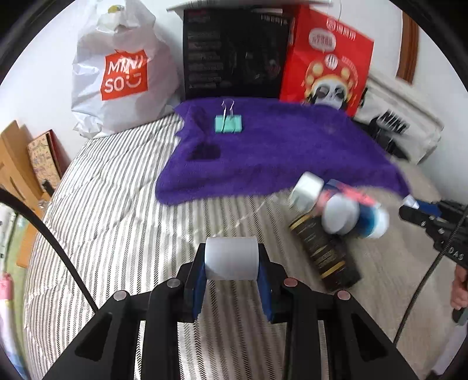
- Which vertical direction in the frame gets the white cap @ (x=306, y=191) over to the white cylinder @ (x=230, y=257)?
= down
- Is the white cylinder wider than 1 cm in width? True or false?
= true
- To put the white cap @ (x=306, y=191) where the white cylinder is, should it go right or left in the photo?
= left
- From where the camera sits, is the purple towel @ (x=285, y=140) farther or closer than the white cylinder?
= farther
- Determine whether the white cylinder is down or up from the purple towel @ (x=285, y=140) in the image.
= down
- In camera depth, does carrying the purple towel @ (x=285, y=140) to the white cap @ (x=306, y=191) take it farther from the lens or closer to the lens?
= closer
